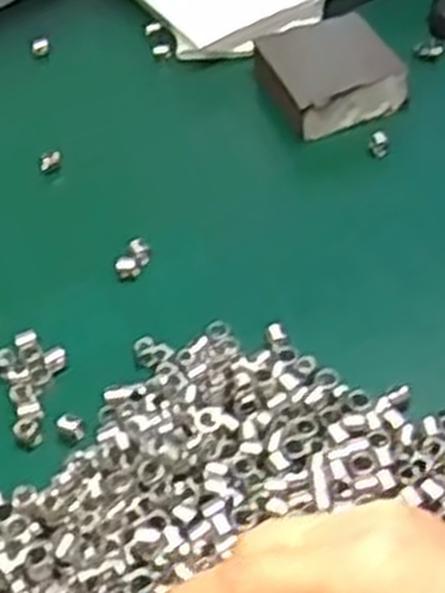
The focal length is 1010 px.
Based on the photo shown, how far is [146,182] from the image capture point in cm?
57.4

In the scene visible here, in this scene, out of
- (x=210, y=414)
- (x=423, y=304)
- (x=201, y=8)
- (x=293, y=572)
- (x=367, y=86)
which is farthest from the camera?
(x=201, y=8)

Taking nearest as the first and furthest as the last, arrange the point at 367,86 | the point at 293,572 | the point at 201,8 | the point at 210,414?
the point at 293,572, the point at 210,414, the point at 367,86, the point at 201,8

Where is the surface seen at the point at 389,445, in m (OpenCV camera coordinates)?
(0.068, 0.060, 0.410)

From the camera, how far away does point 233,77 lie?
627mm

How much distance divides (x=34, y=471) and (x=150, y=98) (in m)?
0.275

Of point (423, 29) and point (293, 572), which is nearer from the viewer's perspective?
point (293, 572)

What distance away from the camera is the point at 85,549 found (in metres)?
0.386

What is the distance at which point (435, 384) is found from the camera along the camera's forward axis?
0.469 meters

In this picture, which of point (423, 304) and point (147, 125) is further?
point (147, 125)

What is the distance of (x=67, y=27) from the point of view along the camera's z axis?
68.0 centimetres

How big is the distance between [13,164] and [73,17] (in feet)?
0.500

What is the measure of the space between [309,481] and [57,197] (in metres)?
0.251

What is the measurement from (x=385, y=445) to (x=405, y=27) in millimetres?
369

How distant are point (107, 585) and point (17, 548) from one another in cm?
4.1

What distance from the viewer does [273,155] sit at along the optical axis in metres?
0.579

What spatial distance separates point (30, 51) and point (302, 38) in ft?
0.616

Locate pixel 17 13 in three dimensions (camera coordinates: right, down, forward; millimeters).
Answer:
(-143, -197, 705)

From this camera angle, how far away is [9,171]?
587 mm

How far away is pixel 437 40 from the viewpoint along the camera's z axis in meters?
0.633

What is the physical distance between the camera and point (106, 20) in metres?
0.683

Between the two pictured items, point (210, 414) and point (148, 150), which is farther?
point (148, 150)

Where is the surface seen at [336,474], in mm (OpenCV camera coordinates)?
(45, 70, 404)
